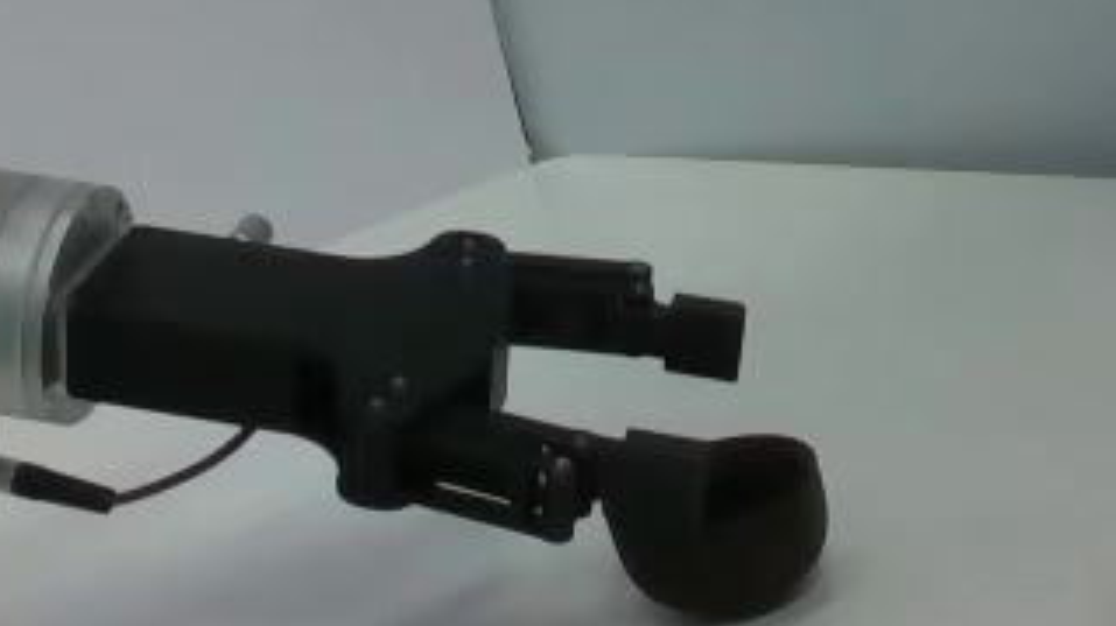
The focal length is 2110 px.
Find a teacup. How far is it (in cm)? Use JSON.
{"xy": [711, 515], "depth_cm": 46.2}
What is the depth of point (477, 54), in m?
1.024
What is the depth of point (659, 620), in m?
0.488
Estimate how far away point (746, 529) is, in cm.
46.5
